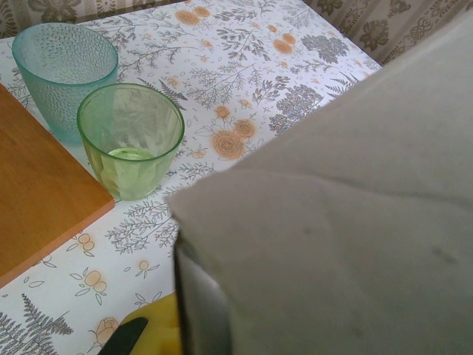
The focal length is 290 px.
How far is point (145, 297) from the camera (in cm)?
25.4
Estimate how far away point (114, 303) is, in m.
0.243
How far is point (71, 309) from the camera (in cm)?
23.1
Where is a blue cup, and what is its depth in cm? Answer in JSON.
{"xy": [65, 70], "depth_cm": 28.1}
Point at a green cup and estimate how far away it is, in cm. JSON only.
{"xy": [131, 141], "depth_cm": 30.8}
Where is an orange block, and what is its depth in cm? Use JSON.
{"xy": [37, 192], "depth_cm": 25.0}
